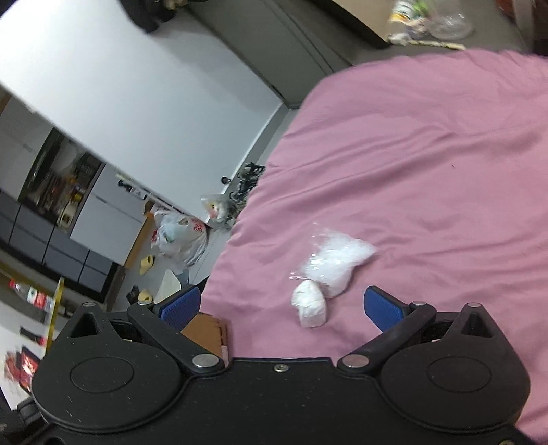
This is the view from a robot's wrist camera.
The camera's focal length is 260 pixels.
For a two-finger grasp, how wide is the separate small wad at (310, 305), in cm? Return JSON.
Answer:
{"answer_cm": 3.3}
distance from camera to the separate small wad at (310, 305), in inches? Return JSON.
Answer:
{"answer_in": 9.8}
